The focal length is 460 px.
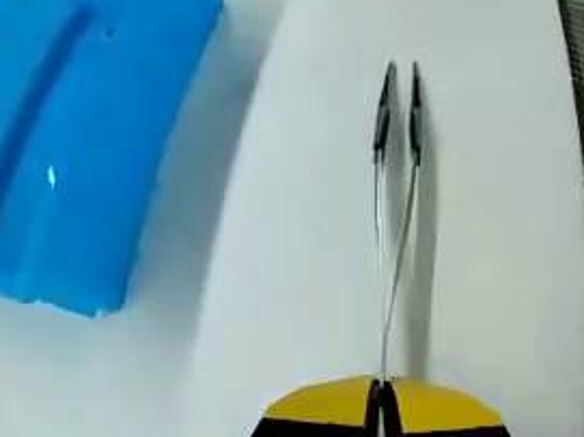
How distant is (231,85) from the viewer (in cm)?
18.3

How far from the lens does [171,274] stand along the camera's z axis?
0.16m

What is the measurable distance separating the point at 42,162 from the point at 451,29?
0.638 feet

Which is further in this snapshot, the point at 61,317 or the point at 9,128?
the point at 9,128

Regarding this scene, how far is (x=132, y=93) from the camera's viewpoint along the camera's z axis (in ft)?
0.49

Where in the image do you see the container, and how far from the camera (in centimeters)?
(50, 138), 19.5 centimeters

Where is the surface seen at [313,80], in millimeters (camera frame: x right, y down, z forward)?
(8, -54, 174)

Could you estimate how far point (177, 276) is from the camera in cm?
15.8

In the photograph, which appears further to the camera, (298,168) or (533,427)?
(298,168)

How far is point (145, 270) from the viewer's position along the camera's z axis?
0.531 ft

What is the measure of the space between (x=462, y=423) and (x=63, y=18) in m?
0.26

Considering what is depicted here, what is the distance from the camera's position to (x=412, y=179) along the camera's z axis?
148mm

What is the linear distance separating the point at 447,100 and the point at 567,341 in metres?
0.10

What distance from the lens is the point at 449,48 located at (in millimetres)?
164

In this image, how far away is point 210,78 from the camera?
7.37 inches

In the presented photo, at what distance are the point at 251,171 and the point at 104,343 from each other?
86 millimetres

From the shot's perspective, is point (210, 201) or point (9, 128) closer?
point (210, 201)

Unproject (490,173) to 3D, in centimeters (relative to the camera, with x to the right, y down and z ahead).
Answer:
(6.7, -1.4, 14.2)
